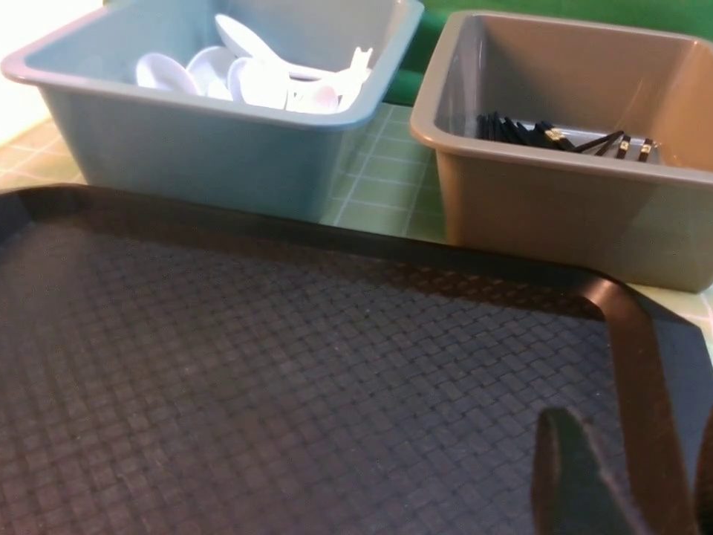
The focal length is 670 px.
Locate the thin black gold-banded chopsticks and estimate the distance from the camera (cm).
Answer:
[528,133], 52.9 cm

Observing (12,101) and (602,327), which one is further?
(12,101)

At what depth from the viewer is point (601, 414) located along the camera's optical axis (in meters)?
0.292

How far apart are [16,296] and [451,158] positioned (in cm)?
24.1

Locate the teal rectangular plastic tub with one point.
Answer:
(209,148)

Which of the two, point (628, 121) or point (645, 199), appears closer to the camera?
point (645, 199)

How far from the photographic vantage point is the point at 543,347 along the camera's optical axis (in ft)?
1.074

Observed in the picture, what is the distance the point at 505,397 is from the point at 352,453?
7.4 centimetres

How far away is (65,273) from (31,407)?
0.338 feet

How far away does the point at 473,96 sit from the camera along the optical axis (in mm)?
550

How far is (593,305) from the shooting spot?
1.167 feet

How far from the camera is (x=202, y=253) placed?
0.400 metres

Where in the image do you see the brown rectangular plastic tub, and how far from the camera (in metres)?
(580, 215), 0.343 metres

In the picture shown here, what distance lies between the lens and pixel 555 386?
1.000ft

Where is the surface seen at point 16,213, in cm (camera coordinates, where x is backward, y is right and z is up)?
(-42.1, -20.3, 3.2)

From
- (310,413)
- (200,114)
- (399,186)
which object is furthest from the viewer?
(399,186)

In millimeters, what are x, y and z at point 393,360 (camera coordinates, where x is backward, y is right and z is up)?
(-319, 18, -44)

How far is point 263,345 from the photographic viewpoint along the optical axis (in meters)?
0.332

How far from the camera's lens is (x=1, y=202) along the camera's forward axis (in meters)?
0.413

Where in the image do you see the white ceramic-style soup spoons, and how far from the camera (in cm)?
[261,74], 53.4 cm

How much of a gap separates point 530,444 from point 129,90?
0.272m
